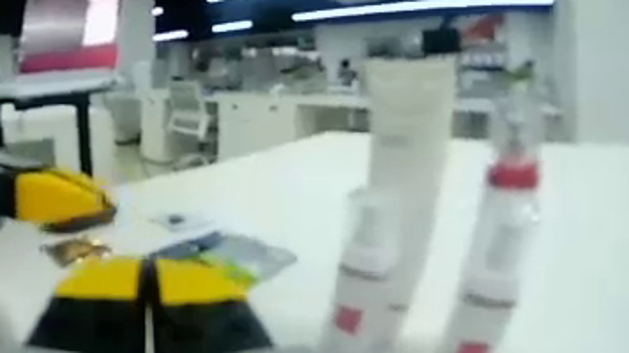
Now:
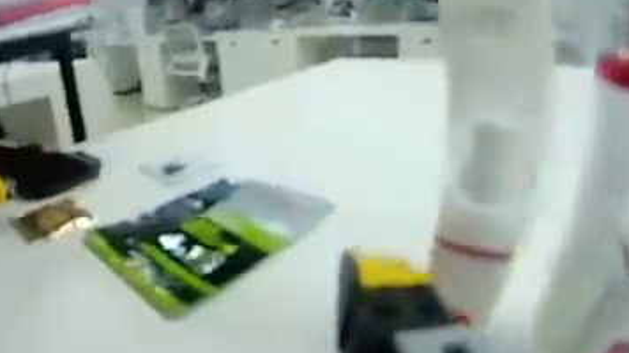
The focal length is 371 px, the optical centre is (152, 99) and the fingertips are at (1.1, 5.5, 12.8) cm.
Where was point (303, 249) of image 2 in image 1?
[265, 288]
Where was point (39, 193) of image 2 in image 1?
[67, 228]
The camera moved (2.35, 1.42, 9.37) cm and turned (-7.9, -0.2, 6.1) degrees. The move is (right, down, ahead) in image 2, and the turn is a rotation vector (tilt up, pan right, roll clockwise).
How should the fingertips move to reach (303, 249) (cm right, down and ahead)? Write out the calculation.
In image 1: (265, 288)
Lens distortion: too large to triangulate
Depth by eye ≈ 21.9 cm
Right of the camera ≈ 10.1 cm
Down from the camera ≈ 10.1 cm
From the fingertips = (right, down, depth) - fingertips = (10.1, 10.1, 21.9) - (1.1, 5.5, 12.8) = (9.0, 4.6, 9.1) cm
Would the fingertips close on that exact spot? no
